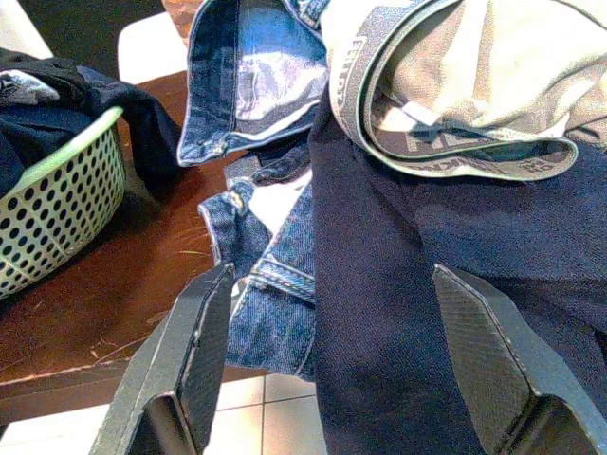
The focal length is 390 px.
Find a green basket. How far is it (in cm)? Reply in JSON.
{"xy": [66, 196], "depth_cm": 28.2}
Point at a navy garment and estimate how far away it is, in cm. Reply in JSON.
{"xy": [532, 237], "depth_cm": 15.2}
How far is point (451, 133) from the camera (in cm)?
17.0
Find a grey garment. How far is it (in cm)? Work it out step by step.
Location: (20, 87)
Opposite edges: (29, 75), (29, 104)
Size in pixels = 104 - 75 = 29 px
True size ≈ 1.9 cm
Distance from the camera = focal length · true size / size in pixels = 390 · 1.9 / 29 = 25.6 cm
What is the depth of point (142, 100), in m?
0.335
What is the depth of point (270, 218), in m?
0.207
